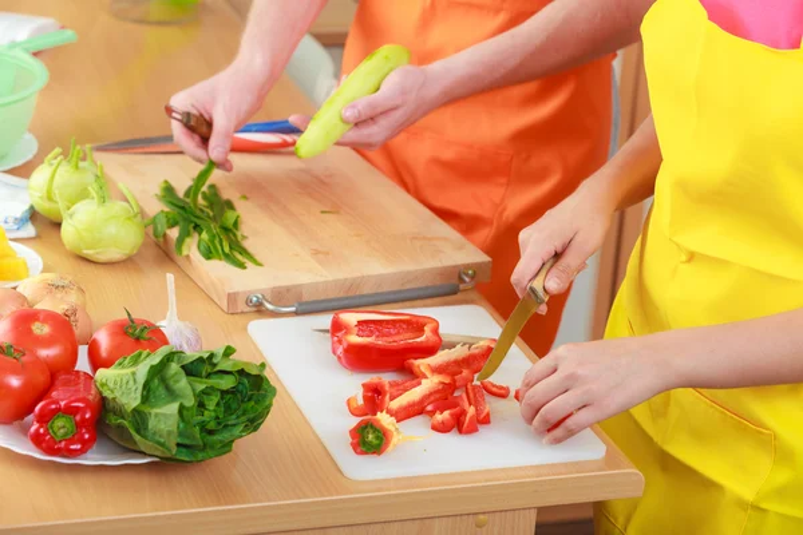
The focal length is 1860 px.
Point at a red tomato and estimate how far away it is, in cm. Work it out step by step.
Pixel: (123, 341)
Edges: (88, 353), (161, 329)
Size in pixels = √((161 − 88)² + (353 − 329)²) = 77 px
Actual size ≈ 6.8 cm
Depth = focal length × actual size / size in pixels = 1860 × 6.8 / 77 = 164.3 cm
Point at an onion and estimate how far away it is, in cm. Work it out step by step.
Pixel: (52, 289)
Edges: (18, 286), (84, 292)
Size in pixels = √((84 − 18)² + (292 − 286)²) = 66 px
Actual size ≈ 6.5 cm
Depth = focal length × actual size / size in pixels = 1860 × 6.5 / 66 = 183.2 cm
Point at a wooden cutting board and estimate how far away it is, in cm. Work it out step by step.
Pixel: (308, 228)
Edges: (110, 179), (490, 262)
Size in pixels = √((490 − 110)² + (262 − 179)²) = 389 px
Actual size ≈ 42.4 cm
Depth = focal length × actual size / size in pixels = 1860 × 42.4 / 389 = 202.7 cm
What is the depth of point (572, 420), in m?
1.639
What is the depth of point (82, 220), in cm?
193.2
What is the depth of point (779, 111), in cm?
165.5
